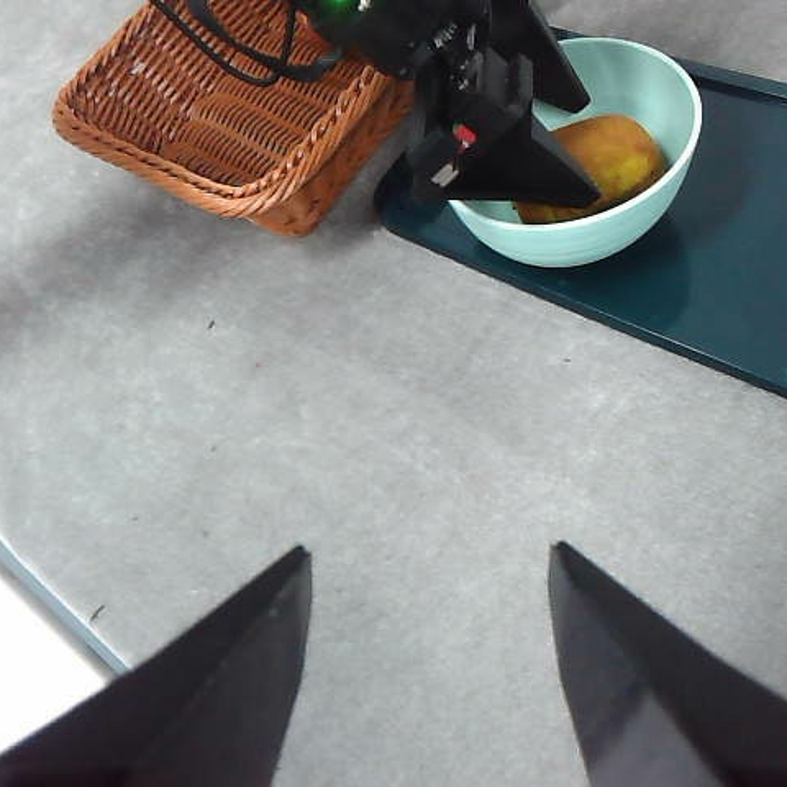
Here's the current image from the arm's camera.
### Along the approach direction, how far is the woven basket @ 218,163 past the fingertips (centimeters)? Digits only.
37.6

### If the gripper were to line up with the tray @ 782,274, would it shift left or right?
right

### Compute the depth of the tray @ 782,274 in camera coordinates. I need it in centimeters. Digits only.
33.8

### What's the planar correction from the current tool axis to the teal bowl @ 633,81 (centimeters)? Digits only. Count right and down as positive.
(9.9, -8.2)

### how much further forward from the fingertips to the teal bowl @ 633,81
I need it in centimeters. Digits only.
28.1

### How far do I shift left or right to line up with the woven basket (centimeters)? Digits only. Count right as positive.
-12.9

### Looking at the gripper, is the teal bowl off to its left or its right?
right

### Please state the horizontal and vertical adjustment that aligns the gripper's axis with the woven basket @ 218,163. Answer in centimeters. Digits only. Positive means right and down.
(-12.9, -3.8)

